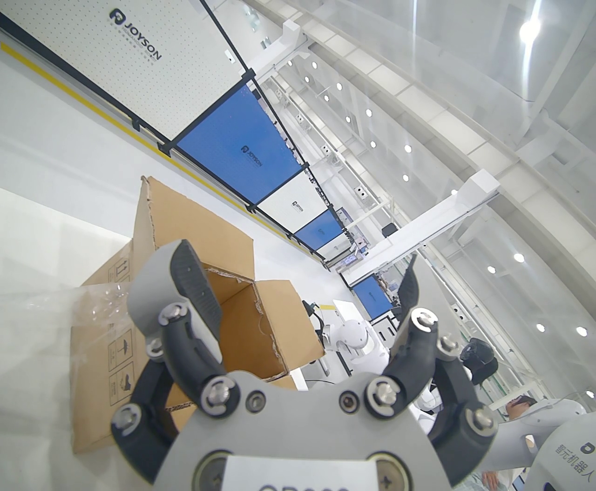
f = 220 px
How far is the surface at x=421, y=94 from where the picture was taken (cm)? 791 cm.
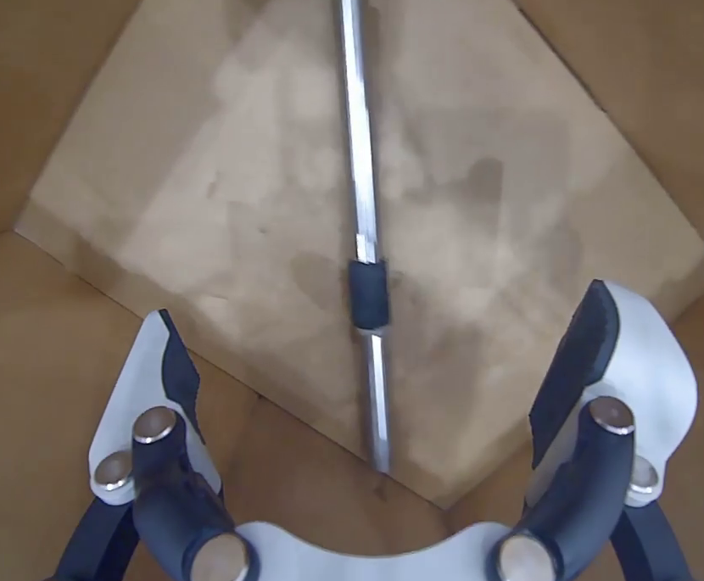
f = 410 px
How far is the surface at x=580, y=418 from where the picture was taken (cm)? 7 cm.
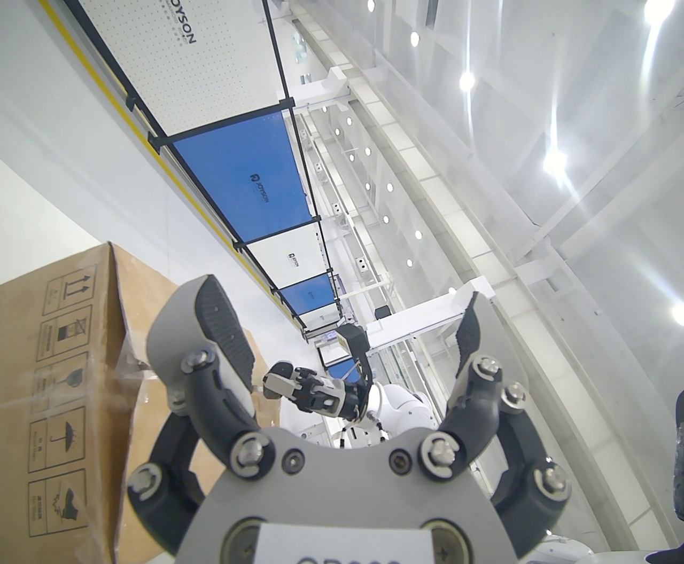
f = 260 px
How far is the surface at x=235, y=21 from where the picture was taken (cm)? 150 cm.
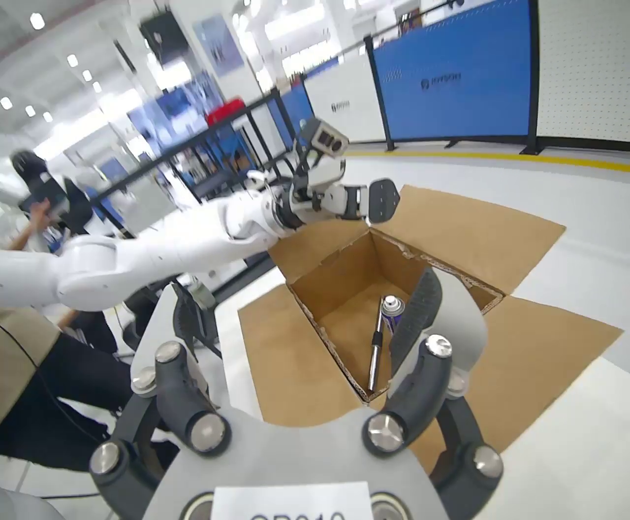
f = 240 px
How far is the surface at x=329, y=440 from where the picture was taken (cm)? 6 cm.
